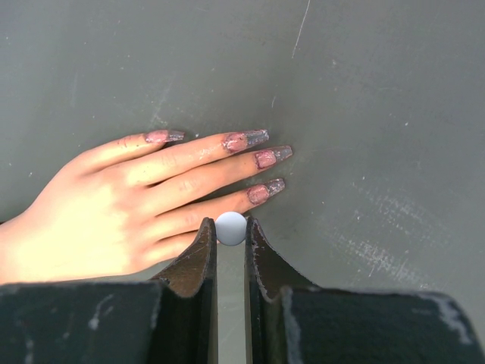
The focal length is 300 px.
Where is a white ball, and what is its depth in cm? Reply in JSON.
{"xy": [231, 230], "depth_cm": 13.1}
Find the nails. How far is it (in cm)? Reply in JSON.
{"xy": [265, 158], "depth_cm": 17.5}
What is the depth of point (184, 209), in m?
0.182
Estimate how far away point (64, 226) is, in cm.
18.2
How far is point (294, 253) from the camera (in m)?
0.186
